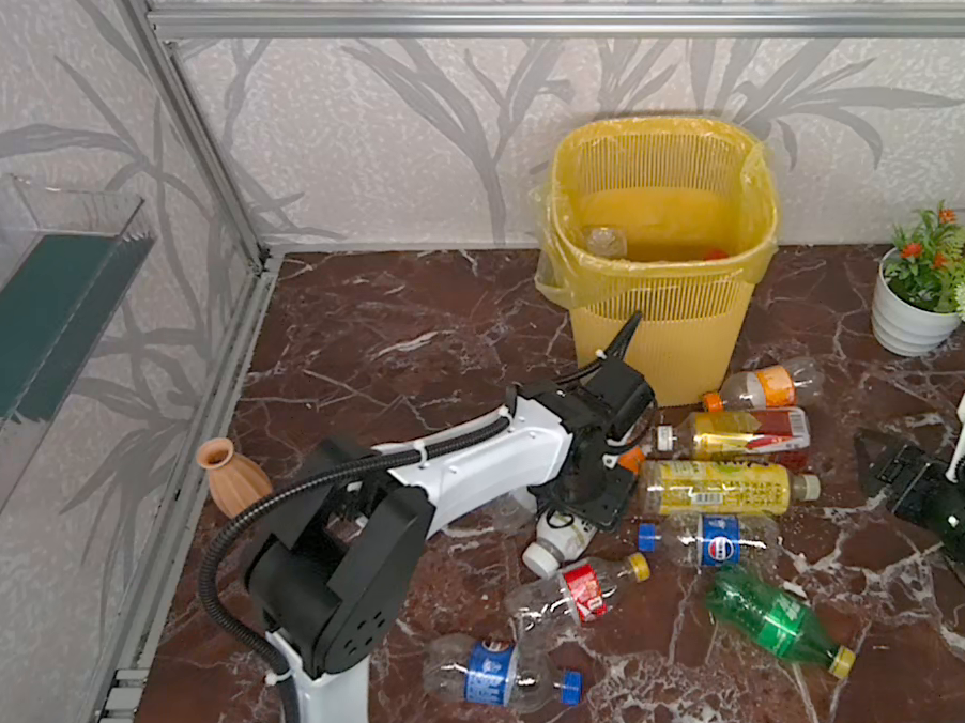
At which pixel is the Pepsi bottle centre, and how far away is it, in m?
(701, 539), 0.871 m
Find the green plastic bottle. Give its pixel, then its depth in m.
(781, 620), 0.812 m
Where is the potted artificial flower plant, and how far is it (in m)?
(934, 279), 1.000 m
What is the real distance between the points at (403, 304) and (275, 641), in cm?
68.2
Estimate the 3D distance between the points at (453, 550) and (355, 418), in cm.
23.7
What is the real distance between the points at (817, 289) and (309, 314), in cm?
75.7
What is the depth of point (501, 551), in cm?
92.3
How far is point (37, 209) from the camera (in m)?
0.793
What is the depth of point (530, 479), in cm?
63.8
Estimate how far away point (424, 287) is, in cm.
119.2
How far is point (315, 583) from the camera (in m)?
0.496
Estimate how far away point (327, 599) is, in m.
0.489
